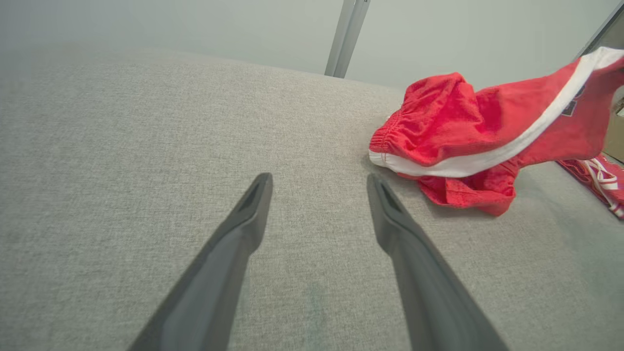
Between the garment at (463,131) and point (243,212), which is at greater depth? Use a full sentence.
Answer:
For the garment at (463,131) versus point (243,212), the deeper object is the garment at (463,131).
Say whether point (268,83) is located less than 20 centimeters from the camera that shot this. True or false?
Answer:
false
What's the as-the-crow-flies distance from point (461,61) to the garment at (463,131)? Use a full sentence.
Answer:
The direct distance between point (461,61) and the garment at (463,131) works out to 81.0 centimeters.
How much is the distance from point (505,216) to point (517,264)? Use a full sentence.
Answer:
A string stretched from point (505,216) to point (517,264) would measure 5.4 centimeters.
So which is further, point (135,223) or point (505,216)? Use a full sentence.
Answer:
Of the pair point (135,223) and point (505,216), the one farther out is point (505,216).
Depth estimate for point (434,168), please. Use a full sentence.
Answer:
Point (434,168) sits 20.5 centimeters from the camera.
